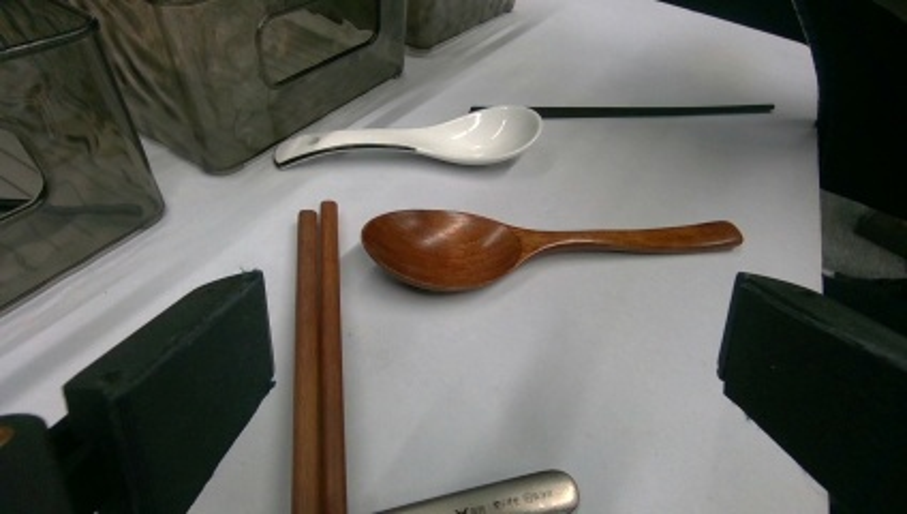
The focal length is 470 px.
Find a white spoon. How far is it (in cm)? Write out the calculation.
Location: (482, 138)
Opposite edges: (291, 138), (537, 135)
Apparent span = sqrt((537 - 291)^2 + (138 - 135)^2) = 246 px
True span: about 12.3 cm
Distance from the camera = focal length * true span / apparent span = 470 * 12.3 / 246 = 23.5 cm
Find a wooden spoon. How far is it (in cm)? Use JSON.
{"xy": [448, 251], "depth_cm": 18.4}
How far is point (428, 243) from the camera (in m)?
0.183
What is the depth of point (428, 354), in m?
0.169
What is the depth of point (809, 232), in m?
0.252
